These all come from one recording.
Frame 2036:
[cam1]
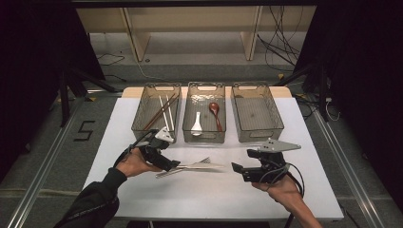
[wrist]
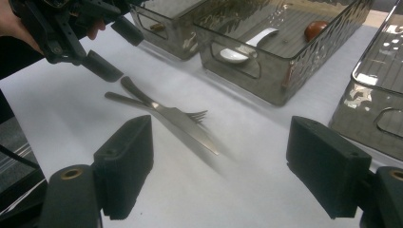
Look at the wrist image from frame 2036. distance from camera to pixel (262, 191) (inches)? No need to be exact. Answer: 8 in
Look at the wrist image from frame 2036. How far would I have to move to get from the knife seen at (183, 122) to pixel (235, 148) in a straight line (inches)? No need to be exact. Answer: 3 in
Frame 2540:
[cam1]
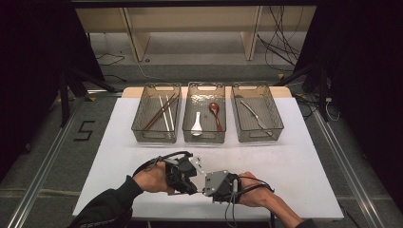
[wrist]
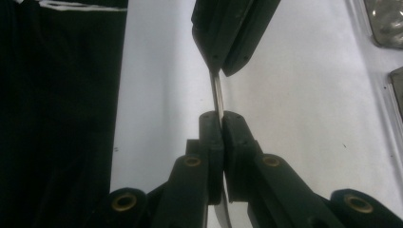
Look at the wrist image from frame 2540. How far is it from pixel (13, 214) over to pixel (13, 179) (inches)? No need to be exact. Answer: 1 in
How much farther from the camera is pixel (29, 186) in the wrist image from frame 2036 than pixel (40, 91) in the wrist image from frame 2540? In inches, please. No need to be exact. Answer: 8 in
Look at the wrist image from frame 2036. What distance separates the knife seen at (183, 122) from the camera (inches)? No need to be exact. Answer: 10 in
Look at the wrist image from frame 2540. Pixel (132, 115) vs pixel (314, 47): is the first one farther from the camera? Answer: no
